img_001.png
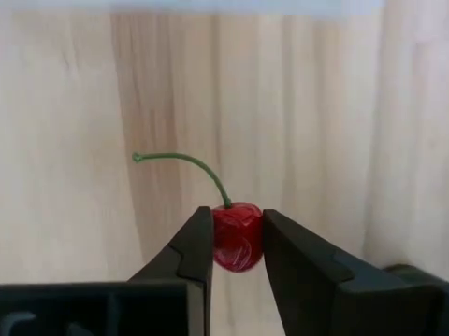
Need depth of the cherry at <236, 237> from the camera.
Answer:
approximately 0.099 m
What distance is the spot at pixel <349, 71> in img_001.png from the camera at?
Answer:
approximately 0.180 m
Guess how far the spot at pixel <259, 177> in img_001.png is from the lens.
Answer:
approximately 0.182 m
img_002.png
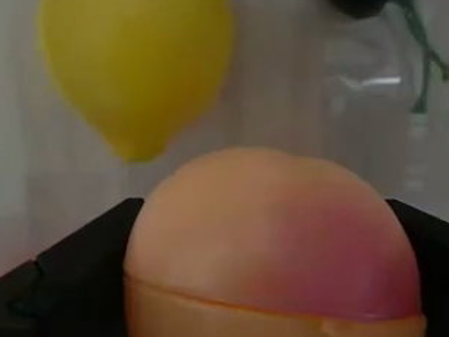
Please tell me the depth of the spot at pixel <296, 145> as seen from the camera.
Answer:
approximately 0.126 m
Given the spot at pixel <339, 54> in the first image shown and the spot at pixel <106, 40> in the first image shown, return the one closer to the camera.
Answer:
the spot at pixel <106, 40> in the first image shown
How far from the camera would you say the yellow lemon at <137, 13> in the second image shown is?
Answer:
approximately 0.080 m
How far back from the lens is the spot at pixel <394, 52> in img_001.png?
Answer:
approximately 0.183 m
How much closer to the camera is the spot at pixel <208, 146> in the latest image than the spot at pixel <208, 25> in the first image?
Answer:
0.030 m
